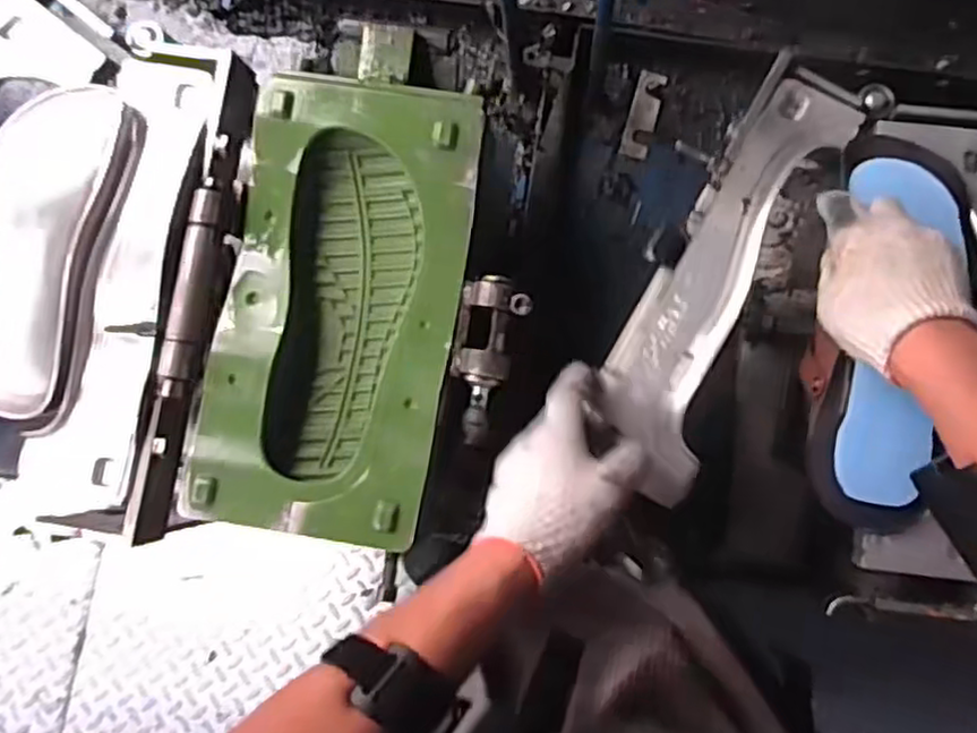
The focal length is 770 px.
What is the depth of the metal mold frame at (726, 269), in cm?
57.8
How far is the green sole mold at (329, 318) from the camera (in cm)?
58.0
